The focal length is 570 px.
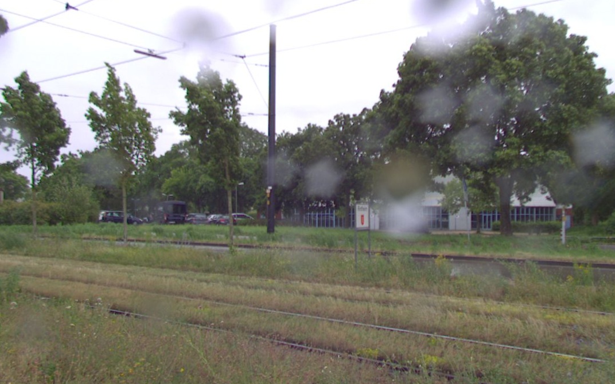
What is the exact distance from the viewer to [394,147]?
34.0 m

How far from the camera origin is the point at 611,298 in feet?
29.7

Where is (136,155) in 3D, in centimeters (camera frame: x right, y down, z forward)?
(-627, -129, 2091)

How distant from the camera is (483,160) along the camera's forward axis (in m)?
26.7

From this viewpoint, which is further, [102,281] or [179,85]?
[179,85]

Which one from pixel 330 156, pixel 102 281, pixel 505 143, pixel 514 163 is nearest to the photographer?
pixel 102 281

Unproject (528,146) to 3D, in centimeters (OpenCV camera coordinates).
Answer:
(1078, -215, 2817)

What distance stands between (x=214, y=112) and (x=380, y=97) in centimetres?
2138

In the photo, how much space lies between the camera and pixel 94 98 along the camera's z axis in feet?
67.3

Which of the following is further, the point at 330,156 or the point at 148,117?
the point at 330,156

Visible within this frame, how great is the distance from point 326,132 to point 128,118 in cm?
2780

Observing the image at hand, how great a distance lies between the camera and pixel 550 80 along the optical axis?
31.8m

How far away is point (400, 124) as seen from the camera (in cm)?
3241

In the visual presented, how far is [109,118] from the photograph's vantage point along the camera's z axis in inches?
806

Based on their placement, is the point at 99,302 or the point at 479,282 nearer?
the point at 99,302

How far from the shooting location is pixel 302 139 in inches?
2081

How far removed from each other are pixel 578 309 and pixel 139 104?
53.5 ft

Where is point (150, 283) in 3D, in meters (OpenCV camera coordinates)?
(-3.19, 1.81, 11.53)

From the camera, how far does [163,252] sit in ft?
59.5

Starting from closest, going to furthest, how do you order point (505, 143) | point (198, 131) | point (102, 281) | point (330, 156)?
point (102, 281)
point (198, 131)
point (505, 143)
point (330, 156)

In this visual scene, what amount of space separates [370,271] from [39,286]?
22.7 feet

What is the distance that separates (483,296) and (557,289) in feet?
3.97

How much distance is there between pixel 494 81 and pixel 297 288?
751 inches
